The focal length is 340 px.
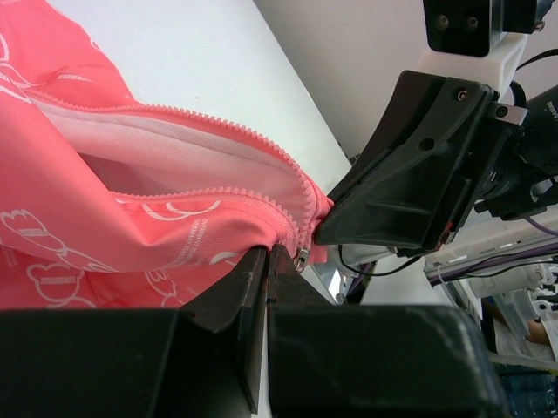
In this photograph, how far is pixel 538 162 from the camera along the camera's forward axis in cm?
24.0

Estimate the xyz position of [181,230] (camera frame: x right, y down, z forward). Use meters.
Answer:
(-0.042, 0.007, 0.142)

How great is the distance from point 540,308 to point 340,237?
4.601ft

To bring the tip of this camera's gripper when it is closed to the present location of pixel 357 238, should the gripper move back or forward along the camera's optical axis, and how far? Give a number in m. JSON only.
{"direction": "forward", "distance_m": 0.052}

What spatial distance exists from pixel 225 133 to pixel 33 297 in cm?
16.9

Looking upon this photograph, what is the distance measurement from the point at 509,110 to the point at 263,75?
0.449 metres

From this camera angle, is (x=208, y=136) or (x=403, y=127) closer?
(x=208, y=136)

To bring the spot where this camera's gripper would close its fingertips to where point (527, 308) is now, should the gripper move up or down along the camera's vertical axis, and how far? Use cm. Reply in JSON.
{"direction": "down", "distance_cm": 32.8}

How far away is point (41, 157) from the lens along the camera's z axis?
5.03 inches

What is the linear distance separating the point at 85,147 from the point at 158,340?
15.3 cm

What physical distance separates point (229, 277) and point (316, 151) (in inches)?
21.00

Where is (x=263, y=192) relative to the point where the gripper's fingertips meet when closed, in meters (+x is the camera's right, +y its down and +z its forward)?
(-0.003, -0.027, 0.017)

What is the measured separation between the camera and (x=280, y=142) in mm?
528

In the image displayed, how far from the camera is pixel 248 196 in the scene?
153 millimetres

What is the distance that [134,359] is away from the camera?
31 mm

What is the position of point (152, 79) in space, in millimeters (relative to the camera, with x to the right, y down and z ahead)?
(-142, -148, 373)

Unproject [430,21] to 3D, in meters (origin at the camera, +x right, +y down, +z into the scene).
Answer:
(0.090, -0.117, 0.204)

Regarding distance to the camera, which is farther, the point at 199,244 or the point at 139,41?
the point at 139,41

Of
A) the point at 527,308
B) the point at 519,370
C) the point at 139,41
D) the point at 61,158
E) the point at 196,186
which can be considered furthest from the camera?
the point at 519,370

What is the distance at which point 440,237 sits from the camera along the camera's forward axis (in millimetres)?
209

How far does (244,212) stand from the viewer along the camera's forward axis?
0.476 feet

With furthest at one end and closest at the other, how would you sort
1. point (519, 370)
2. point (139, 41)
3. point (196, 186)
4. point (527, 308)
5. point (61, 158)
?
point (519, 370) > point (527, 308) > point (139, 41) > point (196, 186) > point (61, 158)

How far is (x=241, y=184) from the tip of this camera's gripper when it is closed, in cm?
3.7

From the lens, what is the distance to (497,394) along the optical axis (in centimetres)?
3.0

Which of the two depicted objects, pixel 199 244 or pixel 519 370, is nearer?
pixel 199 244

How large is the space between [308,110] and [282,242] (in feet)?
1.789

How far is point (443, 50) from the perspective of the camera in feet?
0.678
